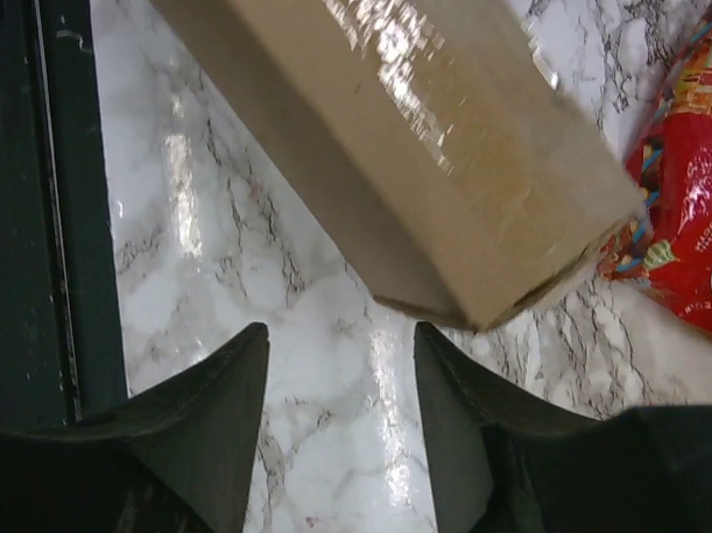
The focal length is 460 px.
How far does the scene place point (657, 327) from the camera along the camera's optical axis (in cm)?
32.6

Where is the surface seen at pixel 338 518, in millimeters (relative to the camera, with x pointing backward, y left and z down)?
(-303, 12, 170)

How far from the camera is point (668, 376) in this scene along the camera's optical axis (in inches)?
12.87

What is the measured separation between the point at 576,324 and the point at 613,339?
0.031 meters

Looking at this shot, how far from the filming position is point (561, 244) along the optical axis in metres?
0.124

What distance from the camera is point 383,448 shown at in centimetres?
30.7

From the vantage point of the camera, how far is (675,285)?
28.6 cm

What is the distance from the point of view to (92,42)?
0.956 feet

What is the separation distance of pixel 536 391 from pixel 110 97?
34.5 centimetres

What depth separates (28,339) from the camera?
286 mm

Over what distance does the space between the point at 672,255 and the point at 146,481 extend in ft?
1.014

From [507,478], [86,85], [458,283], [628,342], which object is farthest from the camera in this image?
[628,342]

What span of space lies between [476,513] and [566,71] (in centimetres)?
33.3

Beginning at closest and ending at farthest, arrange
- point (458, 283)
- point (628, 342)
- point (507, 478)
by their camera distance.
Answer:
1. point (507, 478)
2. point (458, 283)
3. point (628, 342)

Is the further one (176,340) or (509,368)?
(509,368)

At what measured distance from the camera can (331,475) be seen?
0.994ft

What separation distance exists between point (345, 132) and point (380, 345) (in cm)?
20.5

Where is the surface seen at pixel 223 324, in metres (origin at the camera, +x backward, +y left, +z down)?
(-0.297, 0.086, 0.037)

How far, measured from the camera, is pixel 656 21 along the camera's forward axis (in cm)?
32.7

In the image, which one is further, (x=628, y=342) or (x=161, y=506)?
(x=628, y=342)

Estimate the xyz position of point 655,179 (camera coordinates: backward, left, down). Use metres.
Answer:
(-0.293, -0.194, -0.056)

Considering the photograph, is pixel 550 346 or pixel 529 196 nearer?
pixel 529 196
